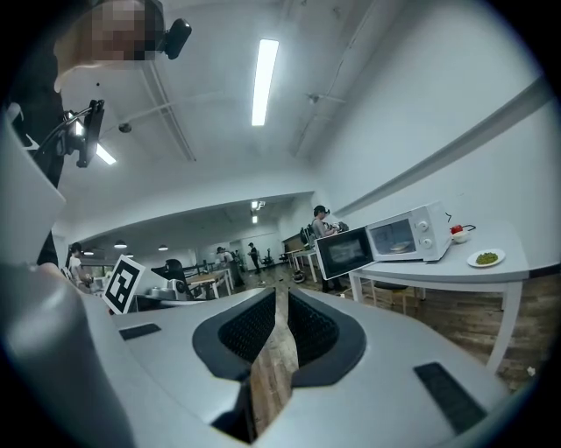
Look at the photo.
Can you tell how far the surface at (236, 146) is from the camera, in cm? Looks like 259.2 centimetres.
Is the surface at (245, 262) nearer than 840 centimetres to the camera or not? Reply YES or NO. YES
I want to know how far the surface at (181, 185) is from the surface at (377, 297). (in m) It comes to 4.071 metres.
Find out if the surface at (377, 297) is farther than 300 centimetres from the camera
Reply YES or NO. NO
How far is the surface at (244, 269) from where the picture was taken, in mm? Close to 4728 millimetres.
